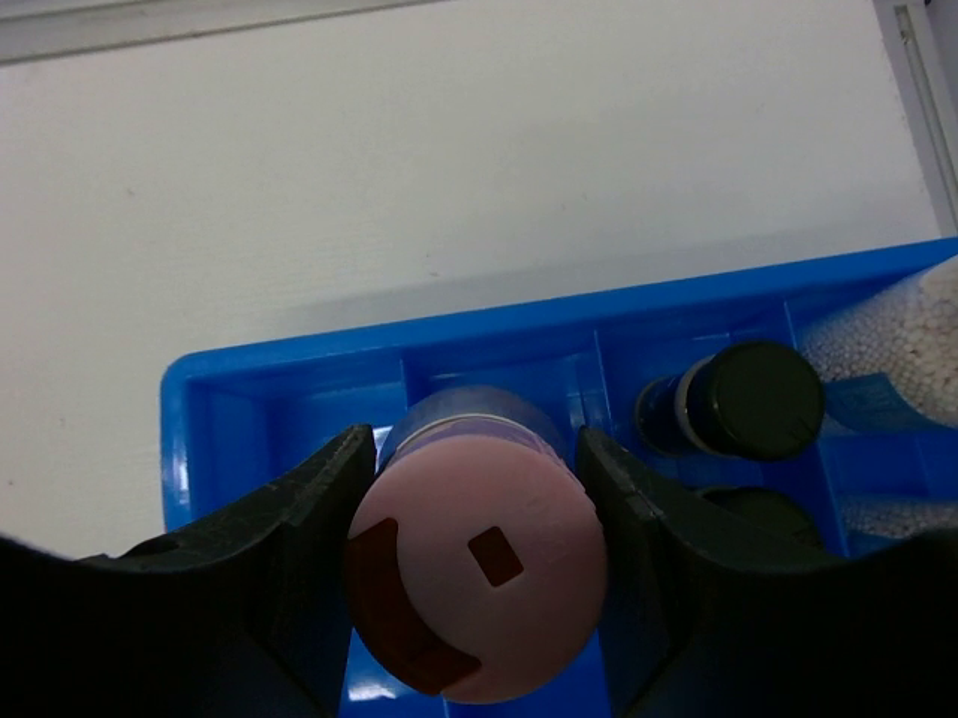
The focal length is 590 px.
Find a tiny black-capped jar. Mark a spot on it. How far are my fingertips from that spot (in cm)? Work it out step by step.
Where the fingertips would meet: at (473, 439), depth ~ 14.9 cm
Tiny black-capped jar: at (750, 403), depth ~ 19.1 cm
Forward = object depth - fingertip depth = 19.1 - 14.9 = 4.2 cm
Right of the fingertips ~ 9.0 cm
Down from the fingertips ~ -0.6 cm
Straight-line distance = sqrt(forward**2 + right**2 + down**2) = sqrt(4.2**2 + 9.0**2 + (-0.6)**2) = 9.9 cm
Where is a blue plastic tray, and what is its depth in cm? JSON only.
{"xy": [247, 410], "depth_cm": 27.3}
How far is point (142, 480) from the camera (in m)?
0.30
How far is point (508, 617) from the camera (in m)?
0.10
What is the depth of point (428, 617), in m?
0.10
